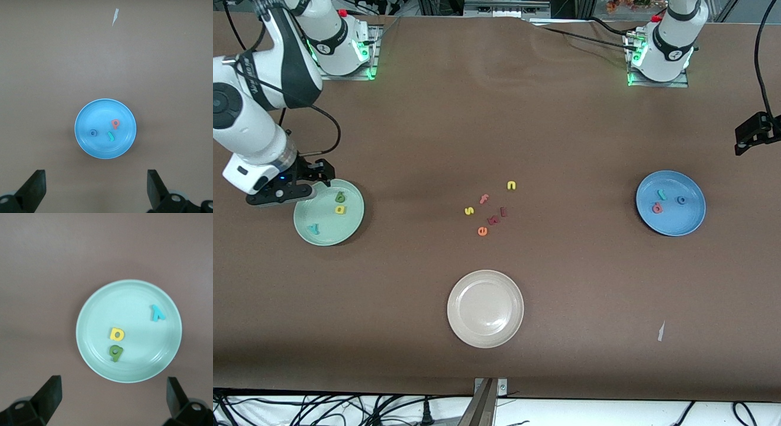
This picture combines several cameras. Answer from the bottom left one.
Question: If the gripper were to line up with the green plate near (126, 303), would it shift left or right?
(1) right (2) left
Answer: 1

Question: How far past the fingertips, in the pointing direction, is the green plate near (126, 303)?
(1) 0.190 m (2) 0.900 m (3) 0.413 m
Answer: 1

